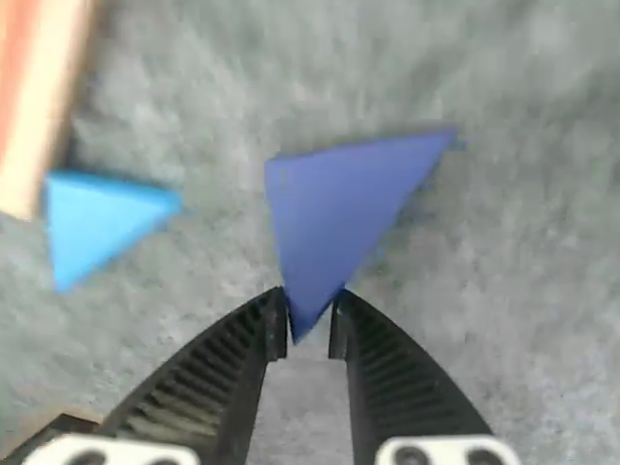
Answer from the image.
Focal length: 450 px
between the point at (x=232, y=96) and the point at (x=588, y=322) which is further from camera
point at (x=588, y=322)
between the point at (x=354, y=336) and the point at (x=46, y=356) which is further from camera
point at (x=46, y=356)
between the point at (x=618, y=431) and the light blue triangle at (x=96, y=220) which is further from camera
point at (x=618, y=431)
